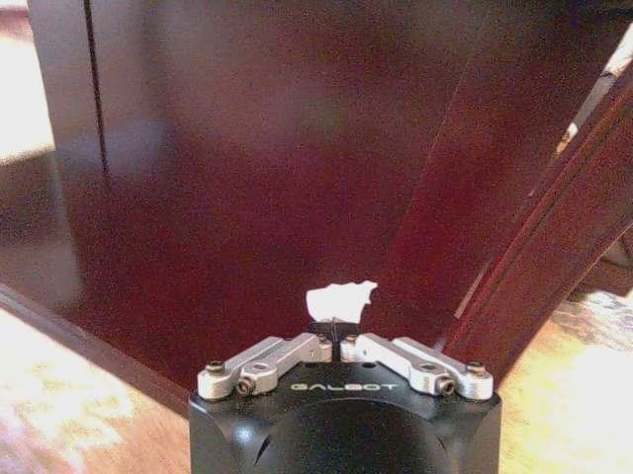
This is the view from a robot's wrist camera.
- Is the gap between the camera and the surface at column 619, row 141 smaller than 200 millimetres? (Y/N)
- N
